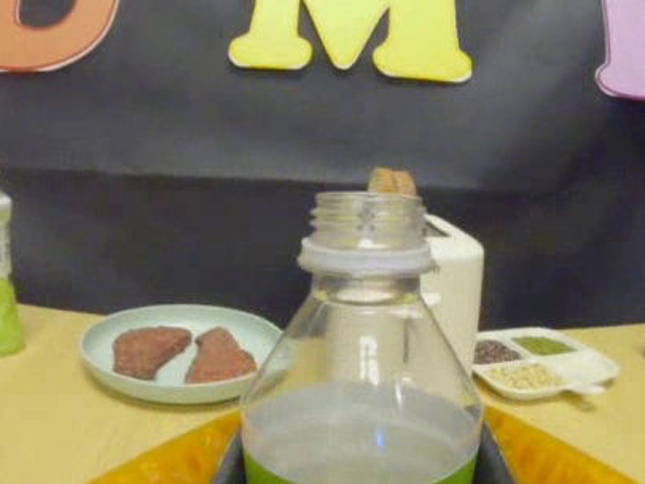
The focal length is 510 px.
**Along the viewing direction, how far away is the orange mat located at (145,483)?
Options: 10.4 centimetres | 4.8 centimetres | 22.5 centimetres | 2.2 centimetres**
10.4 centimetres

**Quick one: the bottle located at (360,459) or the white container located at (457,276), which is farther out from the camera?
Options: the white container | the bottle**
the white container

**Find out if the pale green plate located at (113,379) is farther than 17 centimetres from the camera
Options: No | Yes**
Yes

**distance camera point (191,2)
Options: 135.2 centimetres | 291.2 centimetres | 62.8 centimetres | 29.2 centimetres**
62.8 centimetres

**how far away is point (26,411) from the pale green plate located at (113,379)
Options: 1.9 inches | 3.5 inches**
3.5 inches

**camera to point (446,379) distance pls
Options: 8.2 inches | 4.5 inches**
4.5 inches

